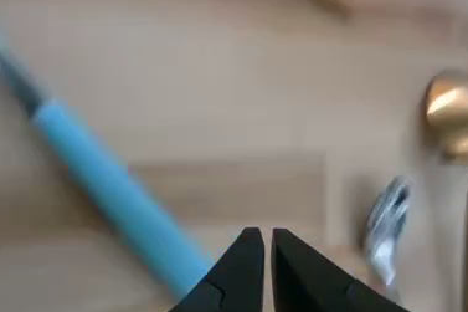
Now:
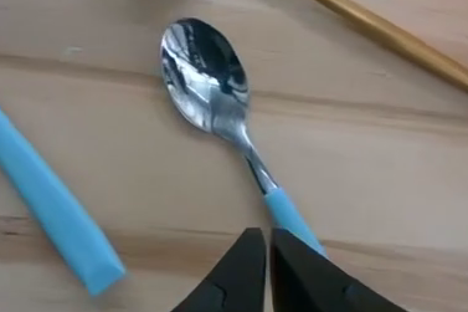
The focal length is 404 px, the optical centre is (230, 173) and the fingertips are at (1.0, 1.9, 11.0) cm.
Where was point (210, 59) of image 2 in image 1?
out of view
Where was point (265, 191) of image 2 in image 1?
[33, 114]
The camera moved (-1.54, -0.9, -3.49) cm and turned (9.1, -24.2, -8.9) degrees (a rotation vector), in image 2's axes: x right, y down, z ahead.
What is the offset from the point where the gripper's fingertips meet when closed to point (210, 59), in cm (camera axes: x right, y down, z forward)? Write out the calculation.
Match in image 1: out of view, so can't triangulate
Estimated depth ≈ 14.6 cm
Right of the camera = (x - centre x) × depth / focal length = (210 - 230) × 14.6 / 404 = -0.7 cm
Down from the camera = (y - centre y) × depth / focal length = (59 - 173) × 14.6 / 404 = -4.1 cm
Offset = (right, down, depth) - fingertips = (-0.7, -4.1, 14.6) - (1.0, 1.9, 11.0) = (-1.7, -6.0, 3.6) cm
Is that point where the fingertips would close? no
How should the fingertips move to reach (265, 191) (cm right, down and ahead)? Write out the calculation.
Match in image 1: (33, 114)
Lens distortion: small
Corrected for the turn = (33, 114) rotated by (-9.1, 24.2, 8.9) degrees = (223, 168)
Parallax in x = 223 - 265 = -42 px
Pixels from centre = 223 - 230 = -7 px
Depth = (focal length × move right - pixels from centre × move ahead) / parallax = (404 × (-1.54) - (-7) × (-3.49)) / (-42) = (-622.16 - 24.43) / (-42) = -646.59 / (-42) = 15.4 cm
Right of the camera = (x - centre x) × depth / focal length = (265 - 230) × 15.4 / 404 = 1.3 cm
Down from the camera = (y - centre y) × depth / focal length = (191 - 173) × 15.4 / 404 = 0.7 cm
Offset = (right, down, depth) - fingertips = (1.3, 0.7, 15.4) - (1.0, 1.9, 11.0) = (0.3, -1.2, 4.4) cm
Is that point where the fingertips would close? no
